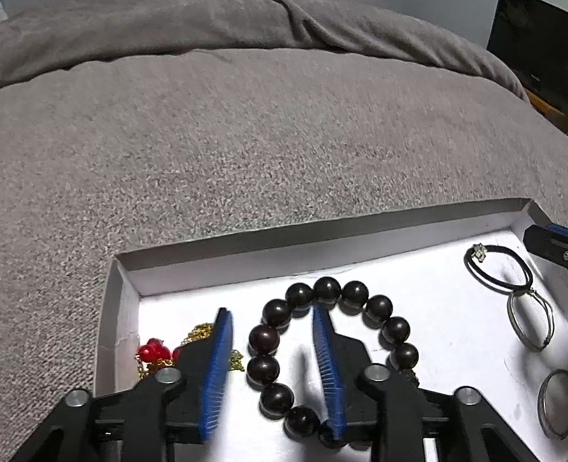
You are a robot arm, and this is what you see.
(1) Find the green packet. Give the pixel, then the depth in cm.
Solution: no green packet in view
(2) Could you estimate how far the point at 238,76 is from the camera? (in cm) Leave out the unit.
Solution: 40.8
(3) Let me know the depth of the white tray located at 118,309. (in cm) Leave out the unit.
Solution: 12.4
